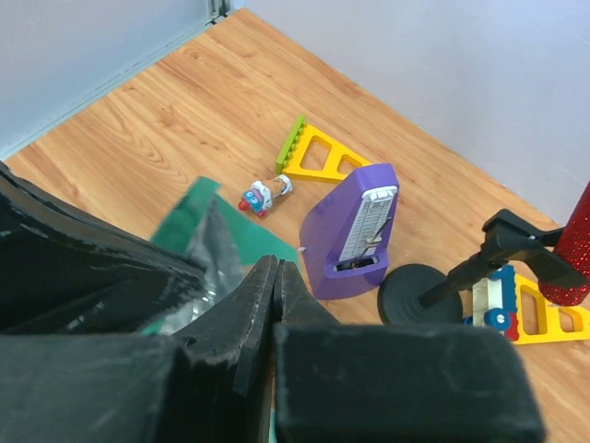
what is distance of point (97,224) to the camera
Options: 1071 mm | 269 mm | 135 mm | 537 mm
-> 135 mm
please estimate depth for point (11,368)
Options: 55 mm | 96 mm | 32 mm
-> 32 mm
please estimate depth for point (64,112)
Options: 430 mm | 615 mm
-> 615 mm
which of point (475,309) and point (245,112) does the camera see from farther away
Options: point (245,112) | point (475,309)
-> point (245,112)
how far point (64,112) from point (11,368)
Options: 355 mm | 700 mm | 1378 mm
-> 700 mm
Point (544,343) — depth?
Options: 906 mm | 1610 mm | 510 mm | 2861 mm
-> 510 mm
